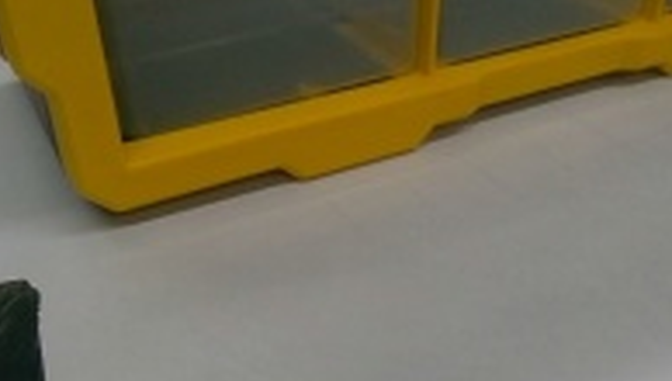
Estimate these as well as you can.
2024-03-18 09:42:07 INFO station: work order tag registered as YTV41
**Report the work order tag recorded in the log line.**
The work order tag is YTV41.

**Is the distance from the camera to the surface at 154,278 greater than the distance to the box at 299,133?**
no

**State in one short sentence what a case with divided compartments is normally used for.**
It is normally used to store and sort small items.

**Quick one: depth of the surface at 521,289 (cm)?**
22.9

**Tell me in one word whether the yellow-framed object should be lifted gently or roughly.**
Gently

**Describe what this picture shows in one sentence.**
A yellow-framed object with dark, see-through-looking panels sits on a plain pale surface, with a small dark shape at the lower left edge.

